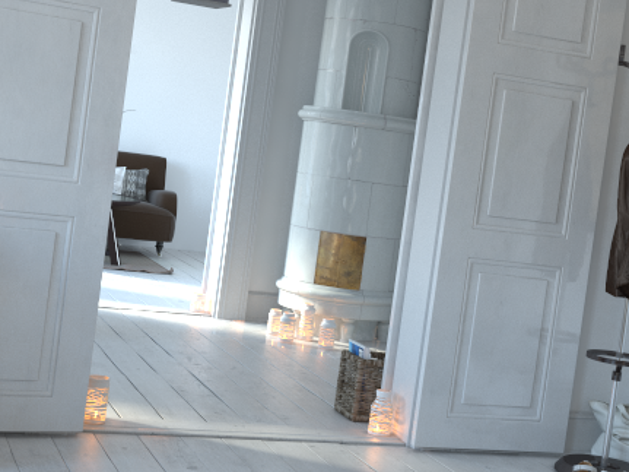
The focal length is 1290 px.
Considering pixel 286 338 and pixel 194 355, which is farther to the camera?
pixel 286 338

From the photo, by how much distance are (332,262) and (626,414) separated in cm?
268

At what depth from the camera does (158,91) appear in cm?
1169

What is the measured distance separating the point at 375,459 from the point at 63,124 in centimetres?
166

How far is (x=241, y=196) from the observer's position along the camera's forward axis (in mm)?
7851

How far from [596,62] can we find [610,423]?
1.41m

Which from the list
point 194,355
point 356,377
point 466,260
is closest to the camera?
point 466,260

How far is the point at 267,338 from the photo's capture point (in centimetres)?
736

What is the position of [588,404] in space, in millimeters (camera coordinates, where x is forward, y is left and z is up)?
(5299, -1128, -689)

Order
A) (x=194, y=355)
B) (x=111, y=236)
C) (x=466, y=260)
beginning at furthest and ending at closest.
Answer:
(x=111, y=236)
(x=194, y=355)
(x=466, y=260)

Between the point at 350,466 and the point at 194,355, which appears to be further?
the point at 194,355

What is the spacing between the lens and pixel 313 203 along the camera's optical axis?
7.58 meters

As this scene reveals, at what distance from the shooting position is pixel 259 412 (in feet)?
17.6

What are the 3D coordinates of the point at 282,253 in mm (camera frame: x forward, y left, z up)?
(8036, 197, -107)

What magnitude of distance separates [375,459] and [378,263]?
9.33 ft

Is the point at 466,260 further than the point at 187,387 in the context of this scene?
No

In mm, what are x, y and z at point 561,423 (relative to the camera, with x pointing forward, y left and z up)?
(5201, -994, -752)

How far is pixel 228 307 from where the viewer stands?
25.9 feet

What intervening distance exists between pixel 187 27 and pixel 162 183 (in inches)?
56.9

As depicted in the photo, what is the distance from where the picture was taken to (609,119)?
5.12 metres

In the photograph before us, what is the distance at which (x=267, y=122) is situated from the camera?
785 centimetres

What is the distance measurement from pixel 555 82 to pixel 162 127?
711 centimetres

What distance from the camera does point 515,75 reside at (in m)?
4.97
